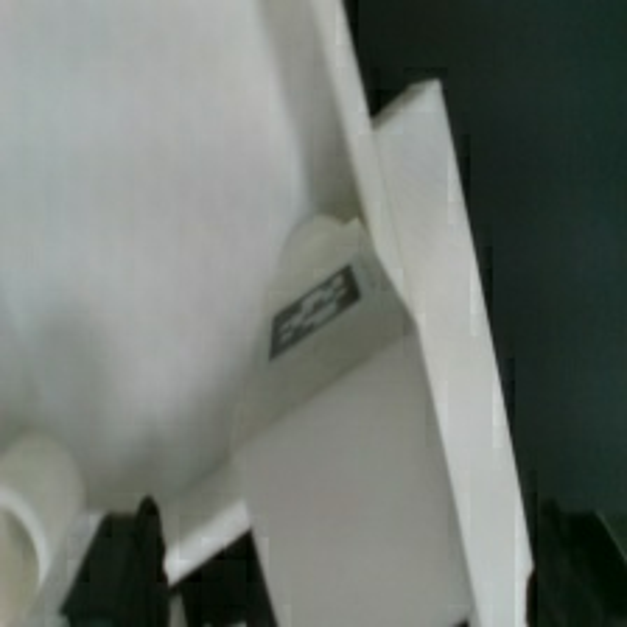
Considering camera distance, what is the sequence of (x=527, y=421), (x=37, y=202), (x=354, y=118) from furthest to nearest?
(x=527, y=421) → (x=37, y=202) → (x=354, y=118)

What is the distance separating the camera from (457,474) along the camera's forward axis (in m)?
0.15

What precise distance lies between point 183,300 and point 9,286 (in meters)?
0.06

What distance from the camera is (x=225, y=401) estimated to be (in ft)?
0.55

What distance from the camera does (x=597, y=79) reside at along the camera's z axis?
16.0 centimetres

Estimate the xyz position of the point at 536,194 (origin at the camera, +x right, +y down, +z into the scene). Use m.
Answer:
(0.081, -0.024, 0.165)

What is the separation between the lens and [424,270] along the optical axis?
137 mm

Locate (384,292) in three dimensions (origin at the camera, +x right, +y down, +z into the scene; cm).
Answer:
(1.4, -0.2, 9.0)

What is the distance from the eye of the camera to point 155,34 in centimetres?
14.7

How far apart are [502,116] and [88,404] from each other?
162mm

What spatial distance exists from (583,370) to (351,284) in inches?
4.80

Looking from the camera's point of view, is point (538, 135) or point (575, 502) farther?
point (575, 502)

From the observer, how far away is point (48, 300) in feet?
0.52

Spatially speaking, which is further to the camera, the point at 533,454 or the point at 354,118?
the point at 533,454

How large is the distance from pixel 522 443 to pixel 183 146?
0.14m

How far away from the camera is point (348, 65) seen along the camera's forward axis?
0.13 m

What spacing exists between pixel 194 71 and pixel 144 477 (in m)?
0.09

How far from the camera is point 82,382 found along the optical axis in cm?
16.2

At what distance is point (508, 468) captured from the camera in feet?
0.49

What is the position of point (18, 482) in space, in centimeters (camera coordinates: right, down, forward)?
(-9.8, 3.2, 14.4)

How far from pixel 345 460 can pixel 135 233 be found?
0.11 metres

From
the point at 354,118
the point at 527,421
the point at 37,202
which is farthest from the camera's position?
the point at 527,421
